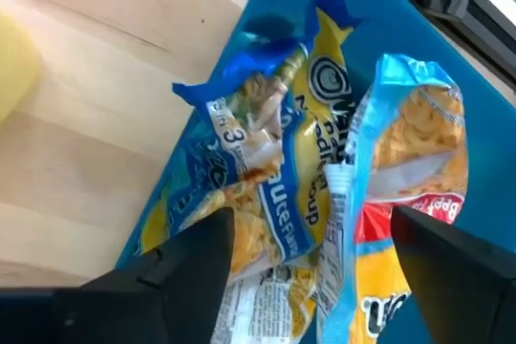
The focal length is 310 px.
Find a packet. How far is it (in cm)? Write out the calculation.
Position in the image: (408, 120)
Edge pixels: (387, 321), (403, 56)
Span in the image = √((403 - 387)² + (321 - 56)²) = 265 px
Actual span ≈ 10.2 cm
Depth = focal length · actual span / span in the image = 310 · 10.2 / 265 = 11.9 cm
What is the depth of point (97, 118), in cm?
14.9
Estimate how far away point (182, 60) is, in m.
0.155
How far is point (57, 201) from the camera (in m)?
0.153
